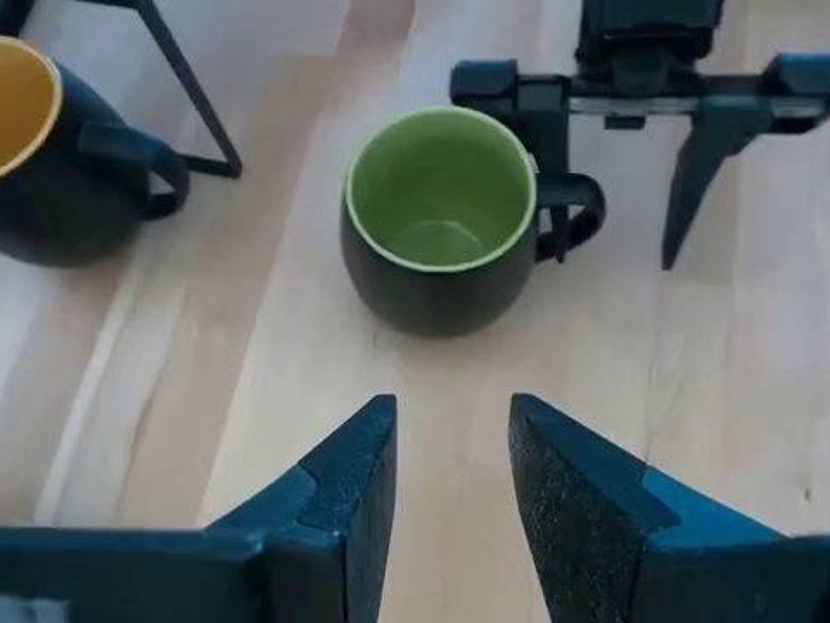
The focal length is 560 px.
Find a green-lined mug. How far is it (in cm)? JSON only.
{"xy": [446, 187], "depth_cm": 30.2}
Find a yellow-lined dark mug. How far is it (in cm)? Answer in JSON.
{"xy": [23, 156], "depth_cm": 25.8}
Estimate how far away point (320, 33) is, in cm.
40.6
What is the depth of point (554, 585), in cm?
8.3
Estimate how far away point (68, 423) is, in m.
0.33
